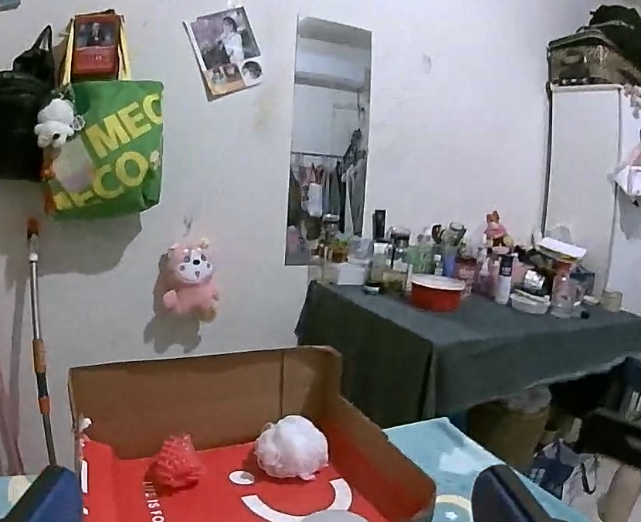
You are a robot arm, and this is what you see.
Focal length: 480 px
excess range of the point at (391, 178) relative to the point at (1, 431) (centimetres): 50
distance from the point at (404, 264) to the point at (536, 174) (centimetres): 102
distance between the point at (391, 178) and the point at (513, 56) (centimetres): 91
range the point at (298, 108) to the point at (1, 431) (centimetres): 143
